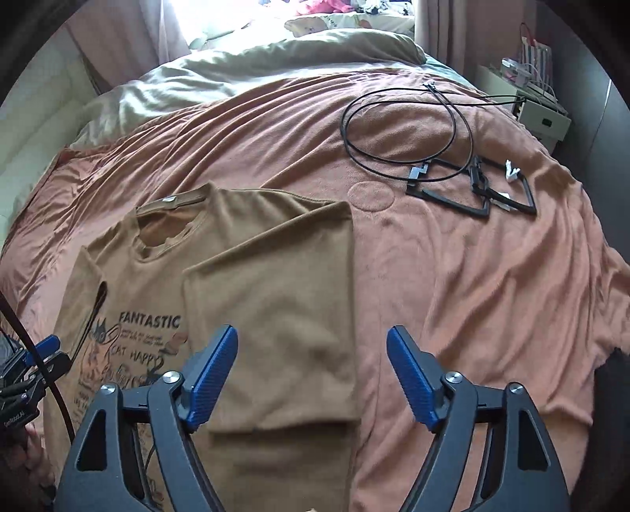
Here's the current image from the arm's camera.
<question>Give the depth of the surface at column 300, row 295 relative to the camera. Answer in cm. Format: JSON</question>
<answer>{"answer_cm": 22.3}</answer>
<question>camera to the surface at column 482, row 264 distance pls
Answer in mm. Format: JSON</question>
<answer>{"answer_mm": 210}</answer>
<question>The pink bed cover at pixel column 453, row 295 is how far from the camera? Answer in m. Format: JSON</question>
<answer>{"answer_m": 0.198}</answer>
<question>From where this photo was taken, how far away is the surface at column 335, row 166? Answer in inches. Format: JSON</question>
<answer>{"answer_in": 12.2}</answer>
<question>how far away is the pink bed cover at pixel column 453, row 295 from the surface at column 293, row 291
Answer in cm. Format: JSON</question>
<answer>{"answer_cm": 14.9}</answer>
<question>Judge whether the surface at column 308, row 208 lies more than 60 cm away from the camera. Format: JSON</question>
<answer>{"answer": false}</answer>
